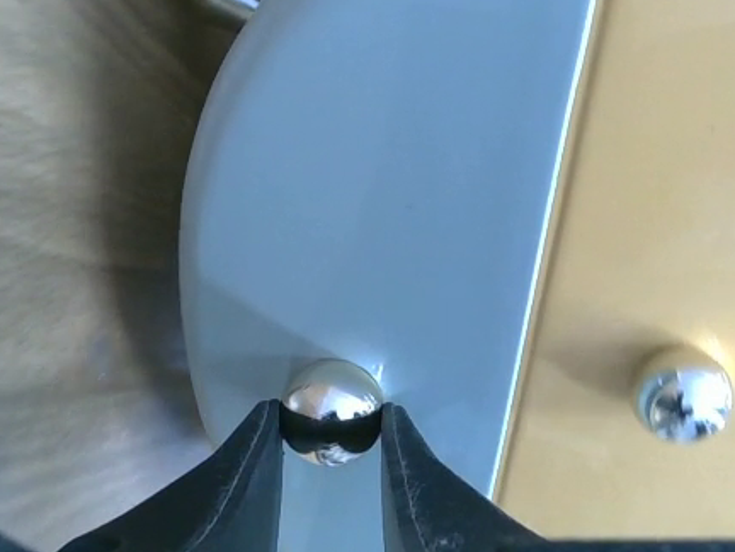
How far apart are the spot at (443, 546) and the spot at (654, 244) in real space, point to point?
9.3 centimeters

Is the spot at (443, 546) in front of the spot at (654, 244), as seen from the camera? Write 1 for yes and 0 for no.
1

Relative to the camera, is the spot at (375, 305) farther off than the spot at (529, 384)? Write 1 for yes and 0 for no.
0

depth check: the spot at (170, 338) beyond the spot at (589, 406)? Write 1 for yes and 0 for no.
1

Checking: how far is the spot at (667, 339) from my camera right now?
15.1 centimeters

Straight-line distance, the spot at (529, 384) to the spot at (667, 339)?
3.4 centimeters

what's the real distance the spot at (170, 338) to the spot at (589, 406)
11.9 centimeters

